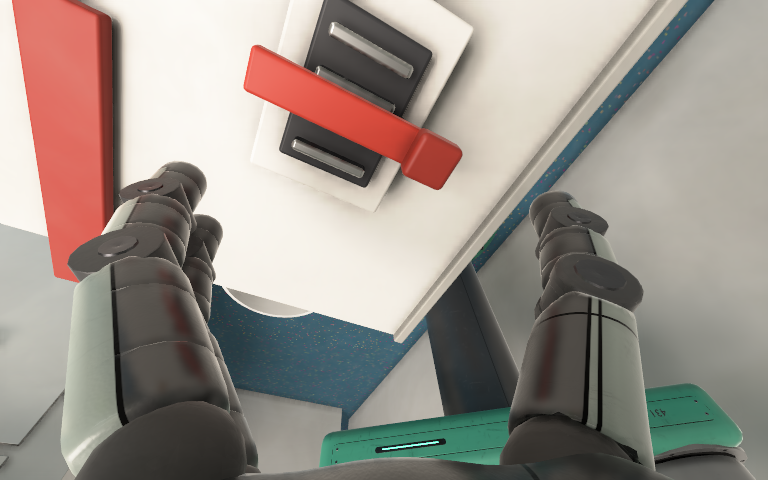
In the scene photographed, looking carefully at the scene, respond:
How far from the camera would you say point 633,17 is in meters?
0.161

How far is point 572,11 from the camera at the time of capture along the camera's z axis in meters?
0.159

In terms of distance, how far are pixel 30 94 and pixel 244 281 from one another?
16.5 cm

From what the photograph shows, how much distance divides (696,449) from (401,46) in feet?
1.874

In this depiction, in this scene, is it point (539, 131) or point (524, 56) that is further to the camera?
point (539, 131)

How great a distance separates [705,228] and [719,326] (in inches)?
8.43

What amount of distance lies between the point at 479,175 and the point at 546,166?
1.68 inches

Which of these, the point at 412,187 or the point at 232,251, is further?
the point at 232,251

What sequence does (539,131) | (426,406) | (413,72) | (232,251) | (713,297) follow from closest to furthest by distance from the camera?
1. (413,72)
2. (539,131)
3. (232,251)
4. (713,297)
5. (426,406)

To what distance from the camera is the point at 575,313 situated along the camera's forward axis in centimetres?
6.8

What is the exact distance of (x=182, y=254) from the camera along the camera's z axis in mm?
80

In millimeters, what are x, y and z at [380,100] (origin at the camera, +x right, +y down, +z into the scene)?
(-2, -66, 143)

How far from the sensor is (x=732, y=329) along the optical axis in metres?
0.572

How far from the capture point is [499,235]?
124.4 cm

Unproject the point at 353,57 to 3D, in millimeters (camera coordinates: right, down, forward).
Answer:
(-14, -83, 137)

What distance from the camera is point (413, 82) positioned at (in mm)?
144

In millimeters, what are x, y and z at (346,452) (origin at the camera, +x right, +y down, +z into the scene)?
(-55, 313, 443)

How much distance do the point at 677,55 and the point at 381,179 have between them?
1182 mm

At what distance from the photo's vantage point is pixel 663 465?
38.6 centimetres

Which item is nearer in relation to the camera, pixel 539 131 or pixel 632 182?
pixel 539 131

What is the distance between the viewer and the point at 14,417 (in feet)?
2.199

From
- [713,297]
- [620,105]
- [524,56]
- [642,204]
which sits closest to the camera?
[524,56]

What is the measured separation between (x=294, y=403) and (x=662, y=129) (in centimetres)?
217.0
